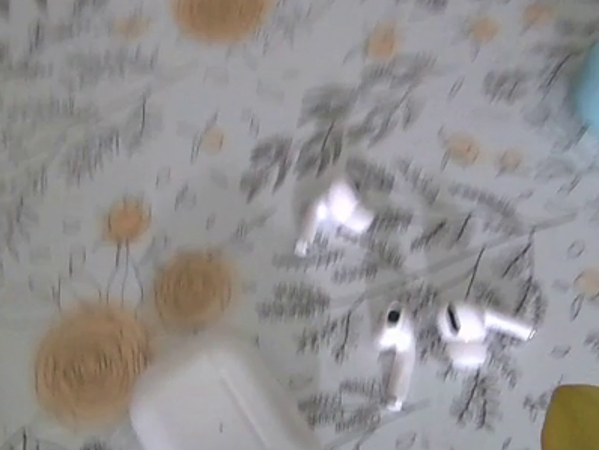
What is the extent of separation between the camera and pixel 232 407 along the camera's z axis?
168 millimetres

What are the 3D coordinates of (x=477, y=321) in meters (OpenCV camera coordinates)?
(0.056, 0.030, 0.194)

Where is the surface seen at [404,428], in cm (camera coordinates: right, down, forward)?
(3.2, 6.4, 19.0)

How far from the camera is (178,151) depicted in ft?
0.766

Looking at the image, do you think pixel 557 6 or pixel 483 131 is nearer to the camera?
pixel 483 131

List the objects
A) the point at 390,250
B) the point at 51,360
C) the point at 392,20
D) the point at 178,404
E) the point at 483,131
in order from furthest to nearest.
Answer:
the point at 392,20 → the point at 483,131 → the point at 390,250 → the point at 51,360 → the point at 178,404

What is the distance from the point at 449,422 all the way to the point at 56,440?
0.408 feet

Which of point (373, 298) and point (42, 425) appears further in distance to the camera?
point (373, 298)

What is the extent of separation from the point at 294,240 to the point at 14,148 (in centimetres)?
12.2

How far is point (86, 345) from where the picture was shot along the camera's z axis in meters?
0.195

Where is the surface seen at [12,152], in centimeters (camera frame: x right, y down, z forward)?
(-11.8, -3.0, 22.9)

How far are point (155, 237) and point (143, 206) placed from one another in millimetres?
14

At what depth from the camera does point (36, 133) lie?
234 millimetres

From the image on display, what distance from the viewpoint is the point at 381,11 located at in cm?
27.6

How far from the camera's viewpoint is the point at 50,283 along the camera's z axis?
204 millimetres

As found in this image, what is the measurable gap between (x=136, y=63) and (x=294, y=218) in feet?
0.342

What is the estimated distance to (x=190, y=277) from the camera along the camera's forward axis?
0.684ft

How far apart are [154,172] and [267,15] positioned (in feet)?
0.322

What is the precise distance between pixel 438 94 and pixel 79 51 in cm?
16.1

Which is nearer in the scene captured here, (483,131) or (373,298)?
(373,298)

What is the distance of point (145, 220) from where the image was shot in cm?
21.8

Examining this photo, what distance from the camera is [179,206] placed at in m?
0.222

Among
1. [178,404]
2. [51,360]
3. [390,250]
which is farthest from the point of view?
[390,250]
